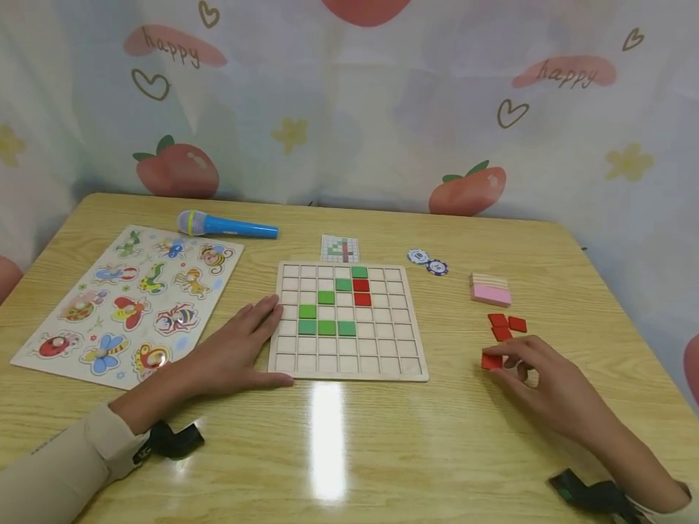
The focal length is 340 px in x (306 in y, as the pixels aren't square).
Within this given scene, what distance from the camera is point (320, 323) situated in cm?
51.1

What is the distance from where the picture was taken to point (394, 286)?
1.902 ft

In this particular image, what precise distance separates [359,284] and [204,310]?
0.250m

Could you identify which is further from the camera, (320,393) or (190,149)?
(190,149)

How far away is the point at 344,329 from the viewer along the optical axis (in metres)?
0.512

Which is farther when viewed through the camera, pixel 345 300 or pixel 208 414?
pixel 345 300

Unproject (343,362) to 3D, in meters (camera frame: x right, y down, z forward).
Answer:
(-0.010, 0.156, 0.477)

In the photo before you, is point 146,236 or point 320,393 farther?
point 146,236

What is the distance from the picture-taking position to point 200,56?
0.455 meters

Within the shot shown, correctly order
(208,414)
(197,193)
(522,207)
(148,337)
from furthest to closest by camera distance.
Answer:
(522,207) > (197,193) > (148,337) > (208,414)

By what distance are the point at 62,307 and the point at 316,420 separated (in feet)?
1.346

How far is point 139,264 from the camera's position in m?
0.529

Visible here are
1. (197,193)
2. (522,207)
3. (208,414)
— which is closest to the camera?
(208,414)

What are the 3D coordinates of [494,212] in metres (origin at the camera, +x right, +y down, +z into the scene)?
(0.316, -0.121, 0.787)

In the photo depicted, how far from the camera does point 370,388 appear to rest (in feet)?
1.504

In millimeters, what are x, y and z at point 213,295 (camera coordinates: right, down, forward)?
(-213, 59, 513)

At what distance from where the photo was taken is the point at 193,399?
387mm

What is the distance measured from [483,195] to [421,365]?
45.0cm

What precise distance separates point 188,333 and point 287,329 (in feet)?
0.464

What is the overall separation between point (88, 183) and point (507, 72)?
2.536 ft

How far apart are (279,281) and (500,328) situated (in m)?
0.361

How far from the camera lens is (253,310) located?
19.24 inches

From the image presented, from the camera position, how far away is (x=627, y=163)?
2.070 ft
